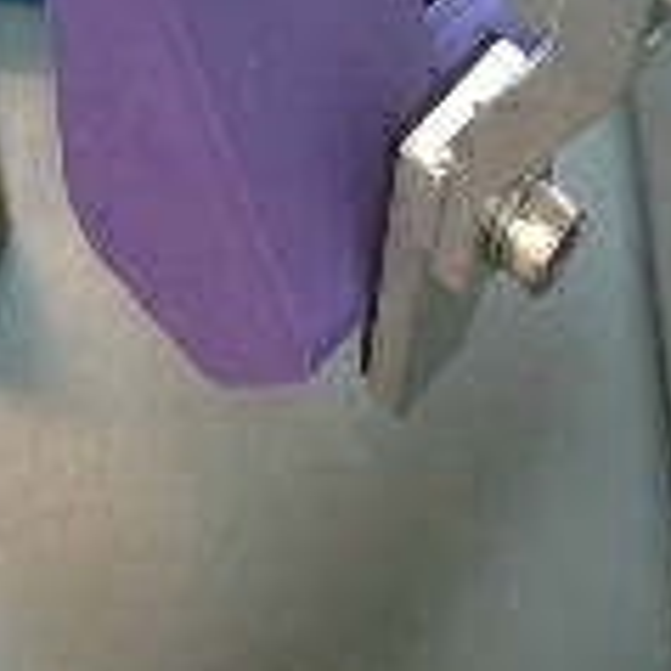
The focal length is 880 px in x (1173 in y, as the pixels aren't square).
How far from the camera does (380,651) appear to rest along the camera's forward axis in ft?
0.737

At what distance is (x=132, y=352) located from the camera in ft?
0.865

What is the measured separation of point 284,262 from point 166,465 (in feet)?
0.421

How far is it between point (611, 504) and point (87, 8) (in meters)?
0.182

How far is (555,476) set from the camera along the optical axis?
0.256m

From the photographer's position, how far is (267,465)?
248mm

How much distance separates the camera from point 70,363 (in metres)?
0.259

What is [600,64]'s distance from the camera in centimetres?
10.5

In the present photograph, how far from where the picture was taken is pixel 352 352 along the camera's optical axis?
0.271 metres

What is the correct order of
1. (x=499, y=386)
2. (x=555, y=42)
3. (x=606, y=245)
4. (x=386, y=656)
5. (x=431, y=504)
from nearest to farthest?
(x=555, y=42) < (x=386, y=656) < (x=431, y=504) < (x=499, y=386) < (x=606, y=245)

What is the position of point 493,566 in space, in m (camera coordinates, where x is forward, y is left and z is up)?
(0.240, -0.042, -0.047)

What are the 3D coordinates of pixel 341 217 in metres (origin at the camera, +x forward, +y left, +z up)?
(0.133, -0.001, 0.013)

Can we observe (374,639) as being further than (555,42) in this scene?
Yes

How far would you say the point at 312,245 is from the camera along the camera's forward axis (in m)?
0.131

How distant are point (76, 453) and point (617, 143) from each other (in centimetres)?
20.8

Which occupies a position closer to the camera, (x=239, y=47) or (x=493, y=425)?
(x=239, y=47)

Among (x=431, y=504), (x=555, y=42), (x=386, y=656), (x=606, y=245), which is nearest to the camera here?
(x=555, y=42)

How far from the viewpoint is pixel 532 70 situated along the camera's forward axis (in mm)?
110

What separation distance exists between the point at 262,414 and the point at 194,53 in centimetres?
14.3

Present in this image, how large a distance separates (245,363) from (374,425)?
12.2cm

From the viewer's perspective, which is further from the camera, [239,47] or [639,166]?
[639,166]

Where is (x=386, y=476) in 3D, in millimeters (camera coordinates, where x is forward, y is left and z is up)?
(250, -14, -30)

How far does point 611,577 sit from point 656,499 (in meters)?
0.026
